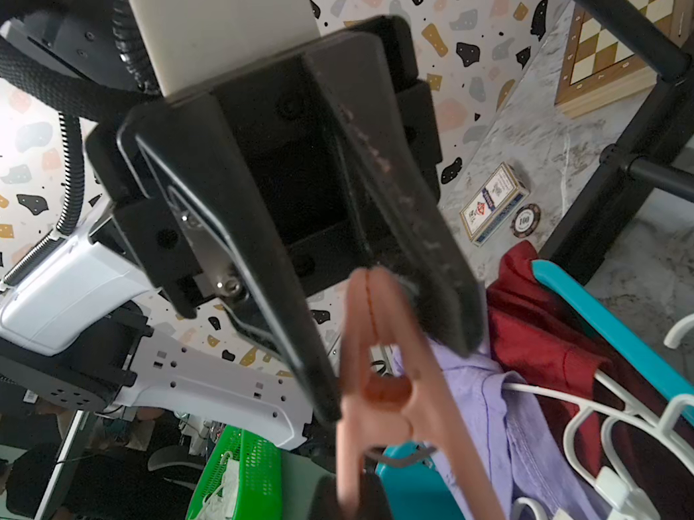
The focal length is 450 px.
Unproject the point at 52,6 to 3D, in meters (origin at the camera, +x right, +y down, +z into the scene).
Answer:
(-0.105, -0.084, 0.156)

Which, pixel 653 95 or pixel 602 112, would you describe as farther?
pixel 602 112

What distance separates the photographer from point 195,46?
119 millimetres

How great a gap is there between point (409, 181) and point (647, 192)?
39.8cm

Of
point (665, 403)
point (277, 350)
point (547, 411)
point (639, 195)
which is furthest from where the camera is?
point (639, 195)

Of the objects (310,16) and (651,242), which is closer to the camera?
(310,16)

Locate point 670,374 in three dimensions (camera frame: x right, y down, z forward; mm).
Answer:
(168, 55, 233)

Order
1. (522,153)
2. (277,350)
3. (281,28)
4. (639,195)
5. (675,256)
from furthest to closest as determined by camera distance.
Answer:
(522,153), (639,195), (675,256), (281,28), (277,350)

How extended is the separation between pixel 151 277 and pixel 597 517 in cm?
24.4

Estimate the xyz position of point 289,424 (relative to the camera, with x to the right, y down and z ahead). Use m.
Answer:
(-0.061, 0.164, 0.485)

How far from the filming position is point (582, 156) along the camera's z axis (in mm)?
478

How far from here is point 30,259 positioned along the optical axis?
1.032ft

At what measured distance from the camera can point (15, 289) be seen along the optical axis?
331mm

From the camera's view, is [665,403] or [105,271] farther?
[105,271]

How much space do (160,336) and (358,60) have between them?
15.99 inches

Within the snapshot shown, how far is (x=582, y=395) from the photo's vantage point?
258 mm

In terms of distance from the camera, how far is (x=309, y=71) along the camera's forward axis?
0.359 feet

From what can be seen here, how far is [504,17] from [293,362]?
73.0 cm

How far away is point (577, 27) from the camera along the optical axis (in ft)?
1.673

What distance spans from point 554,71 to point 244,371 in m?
0.516

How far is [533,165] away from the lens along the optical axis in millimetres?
543

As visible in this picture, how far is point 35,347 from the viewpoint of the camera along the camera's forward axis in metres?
0.372

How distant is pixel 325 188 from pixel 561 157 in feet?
1.492
